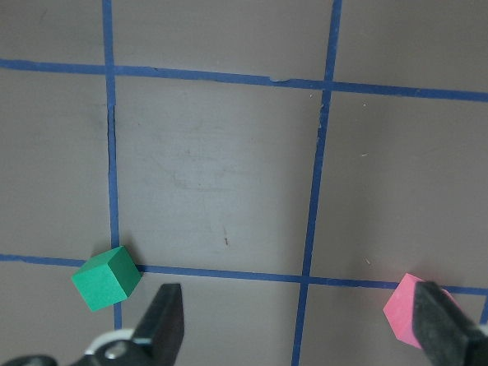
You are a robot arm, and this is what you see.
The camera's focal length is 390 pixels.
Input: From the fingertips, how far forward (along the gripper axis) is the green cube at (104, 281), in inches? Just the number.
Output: 10
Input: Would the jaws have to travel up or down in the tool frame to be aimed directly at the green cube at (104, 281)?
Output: down
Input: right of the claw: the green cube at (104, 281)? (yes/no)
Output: no
